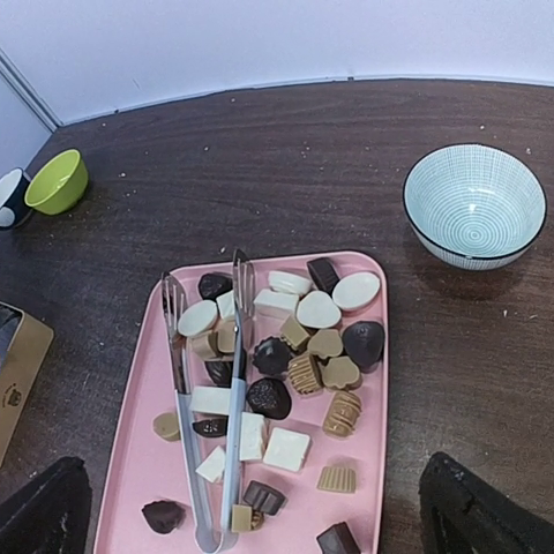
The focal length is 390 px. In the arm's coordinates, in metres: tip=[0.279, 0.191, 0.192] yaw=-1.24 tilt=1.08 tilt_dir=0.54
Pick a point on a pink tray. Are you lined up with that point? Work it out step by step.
Pink tray: at (134, 469)
Going straight down, the gripper lands at: (348, 500)
Gap right in the image ≈ -0.176 m
Gap up in the image ≈ 0.031 m
Image right, in the arm's axes = (cos(yaw), sin(yaw)) = (cos(-1.24), sin(-1.24)) = (0.325, -0.946)
Image up, in the arm's axes = (-sin(yaw), cos(yaw)) = (0.946, 0.325)
Move = gap right × image right + gap up × image up = -0.176 × (0.325, -0.946) + 0.031 × (0.946, 0.325) = (-0.028, 0.177) m
Goal = tip + move = (0.279, 0.191) + (-0.028, 0.177) = (0.251, 0.368) m
Length of the move = √((-0.028)² + 0.177²) = 0.179 m
Lined up (within 0.02 m)? 0.179 ≥ 0.02, so no
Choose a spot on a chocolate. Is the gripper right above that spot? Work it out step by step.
Chocolate: at (268, 396)
Going straight down, the gripper lands at: (348, 500)
Gap right in the image ≈ -0.049 m
Gap up in the image ≈ 0.079 m
Image right, in the arm's axes = (cos(yaw), sin(yaw)) = (cos(-1.24), sin(-1.24)) = (0.325, -0.946)
Image up, in the arm's axes = (-sin(yaw), cos(yaw)) = (0.946, 0.325)
Move = gap right × image right + gap up × image up = -0.049 × (0.325, -0.946) + 0.079 × (0.946, 0.325) = (0.059, 0.072) m
Goal = tip + move = (0.279, 0.191) + (0.059, 0.072) = (0.338, 0.263) m
Length of the move = √(0.059² + 0.072²) = 0.093 m
Lined up (within 0.02 m)? 0.093 ≥ 0.02, so no
